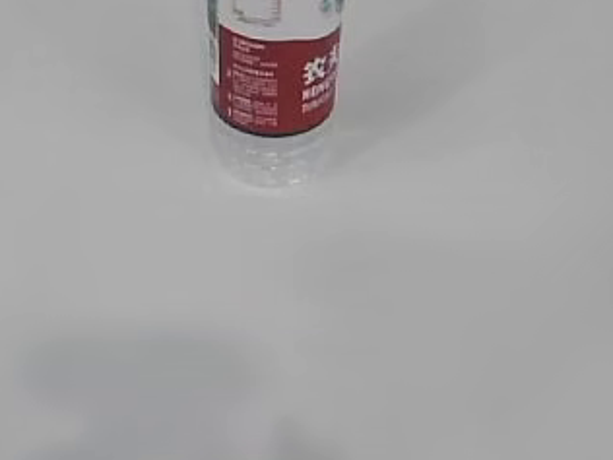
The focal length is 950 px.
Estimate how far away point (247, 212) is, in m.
0.484
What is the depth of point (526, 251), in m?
0.468
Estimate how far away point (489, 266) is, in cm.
46.1
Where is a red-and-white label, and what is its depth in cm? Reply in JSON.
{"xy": [276, 14], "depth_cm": 41.2}
